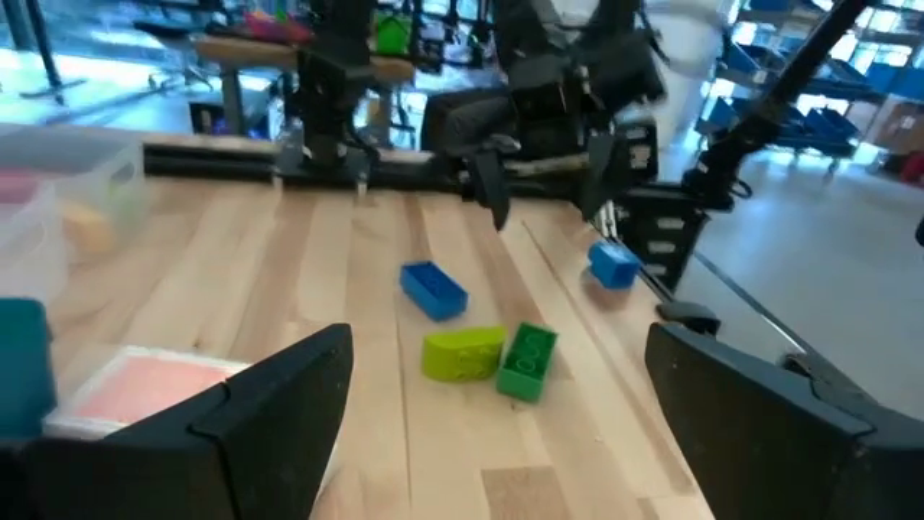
Question: how far till the fingertips are even with the blue brick seen at 435,291
In meters, please. Roughly is fine. Use a full sentence.
Answer: The along-axis distance from the fingertips to the blue brick seen at 435,291 works out to 0.28 metres.

Question: Horizontally speaking, is the long green plastic brick seen at 524,369 right of the tool tip? Answer yes or no.
Answer: Yes.

Question: How far away from the fingertips is the yellow-green brick seen at 459,356 (meters)? Roughly is fine. Reply in plain English.
Answer: Straight-line range from the fingertips to the yellow-green brick seen at 459,356: 0.23 metres.

Question: Tell me the along-axis distance from the gripper's tips to the long green plastic brick seen at 524,369. In meters, please. Roughly is fine. Use a full sentence.
Answer: Along the gripper's pointing direction, the long green plastic brick seen at 524,369 lies ahead of the fingertips by 0.19 metres.

Question: Left or right: where is the blue brick seen at 435,291 relative to the jaws? Use a full sentence.
Answer: Relative to the gripper, the blue brick seen at 435,291 is on the left.

